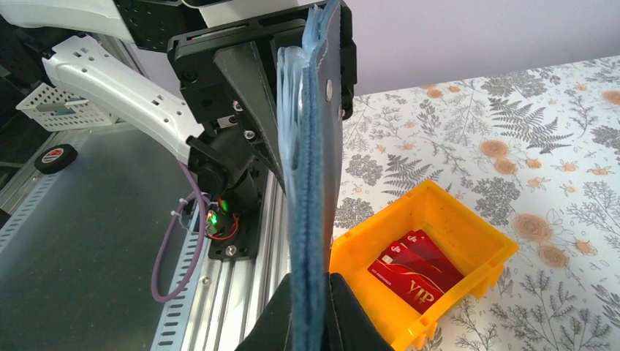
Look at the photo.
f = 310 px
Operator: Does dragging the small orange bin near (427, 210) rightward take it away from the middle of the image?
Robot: yes
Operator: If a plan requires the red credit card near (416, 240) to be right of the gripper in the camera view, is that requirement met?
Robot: yes
